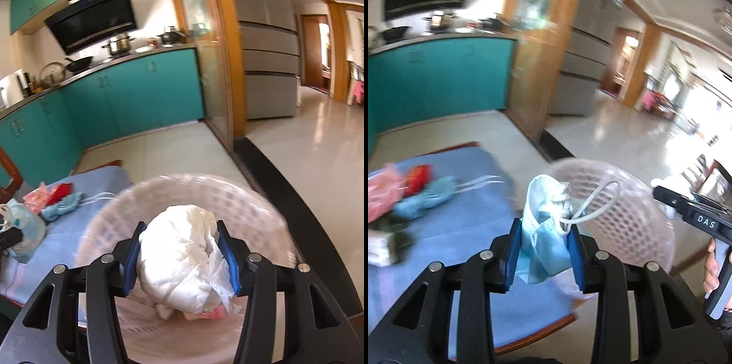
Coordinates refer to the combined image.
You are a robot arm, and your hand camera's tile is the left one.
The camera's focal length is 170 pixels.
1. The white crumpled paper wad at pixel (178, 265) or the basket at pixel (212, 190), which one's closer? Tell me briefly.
The white crumpled paper wad.
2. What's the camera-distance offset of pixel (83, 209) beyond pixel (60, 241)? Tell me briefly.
Roughly 2.3 inches.
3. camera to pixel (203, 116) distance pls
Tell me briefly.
Approximately 63.9 inches.
